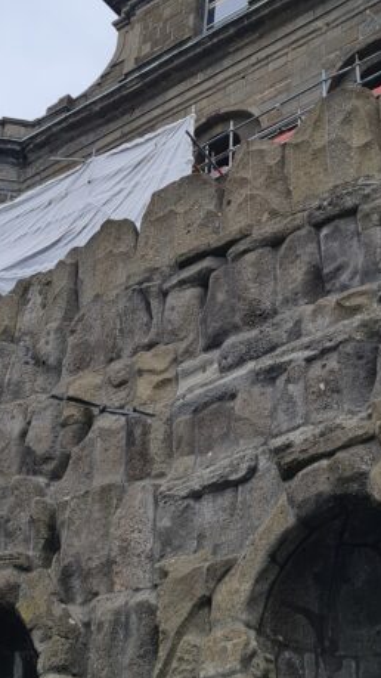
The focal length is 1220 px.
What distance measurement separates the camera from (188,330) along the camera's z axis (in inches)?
258

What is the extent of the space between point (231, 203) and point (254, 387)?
4.16 ft

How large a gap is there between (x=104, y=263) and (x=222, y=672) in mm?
2913

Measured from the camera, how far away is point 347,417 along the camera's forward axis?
17.9 ft

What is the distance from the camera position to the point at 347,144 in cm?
630

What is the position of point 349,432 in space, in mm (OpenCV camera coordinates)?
(693, 404, 5362)

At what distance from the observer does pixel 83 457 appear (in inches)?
260

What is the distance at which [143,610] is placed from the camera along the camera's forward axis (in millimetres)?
5797

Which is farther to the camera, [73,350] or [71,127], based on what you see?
[71,127]

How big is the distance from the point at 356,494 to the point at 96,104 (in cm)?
1281

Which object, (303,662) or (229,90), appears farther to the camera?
(229,90)

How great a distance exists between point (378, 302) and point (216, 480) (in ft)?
3.74

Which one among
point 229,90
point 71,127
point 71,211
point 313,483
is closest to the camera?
point 313,483

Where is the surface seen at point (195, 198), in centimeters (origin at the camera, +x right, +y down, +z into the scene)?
(3, -81, 699)

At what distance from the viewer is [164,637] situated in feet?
18.3

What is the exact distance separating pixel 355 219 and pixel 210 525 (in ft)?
5.43

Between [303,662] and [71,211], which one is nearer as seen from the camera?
[303,662]

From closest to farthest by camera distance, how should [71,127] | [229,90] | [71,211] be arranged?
[71,211], [229,90], [71,127]

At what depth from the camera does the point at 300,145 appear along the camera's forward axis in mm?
6539

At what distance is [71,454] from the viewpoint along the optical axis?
6.72 meters

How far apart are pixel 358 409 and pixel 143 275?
1979 millimetres

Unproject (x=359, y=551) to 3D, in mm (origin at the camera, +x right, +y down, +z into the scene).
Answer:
(761, 953, 5562)

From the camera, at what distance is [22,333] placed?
7.64m
